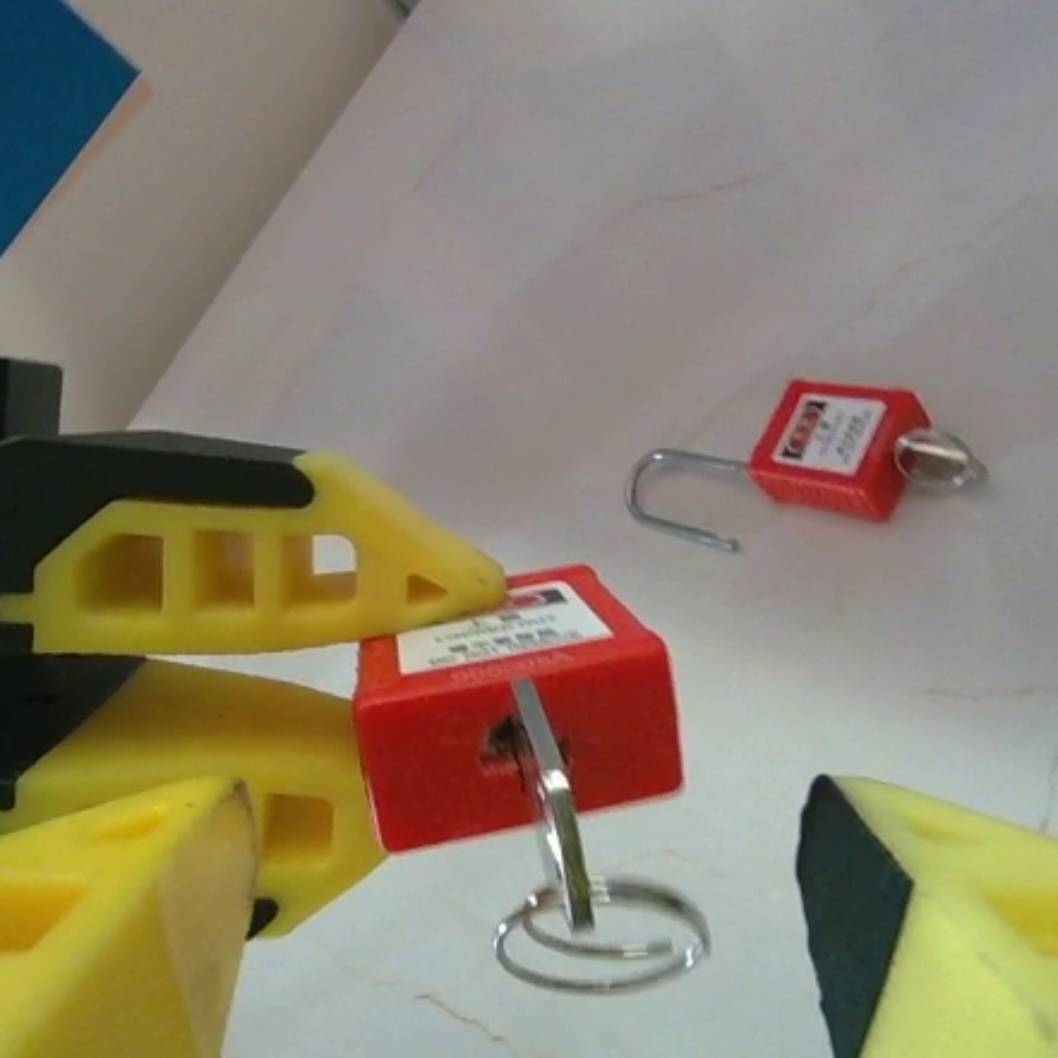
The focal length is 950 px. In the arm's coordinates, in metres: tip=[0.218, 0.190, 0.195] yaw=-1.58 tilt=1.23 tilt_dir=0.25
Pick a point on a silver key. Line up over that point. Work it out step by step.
Silver key: at (550, 809)
Going straight down, the gripper lands at: (573, 847)
Offset right in the picture ~ -0.002 m
Offset up in the picture ~ 0.004 m
Picture right, in the arm's axes = (cos(yaw), sin(yaw)) = (cos(-1.58), sin(-1.58)) = (-0.009, -1.000)
Picture up, in the arm's axes = (-sin(yaw), cos(yaw)) = (1.000, -0.009)
Move = offset right * picture right + offset up * picture up = -0.002 * (-0.009, -1.000) + 0.004 * (1.000, -0.009) = (0.004, 0.002) m
New position = tip + move = (0.218, 0.190) + (0.004, 0.002) = (0.222, 0.192) m
Distance to move = sqrt(0.004**2 + 0.002**2) = 0.004 m
Lined up before the move (within 0.02 m)? 0.004 < 0.02, so yes
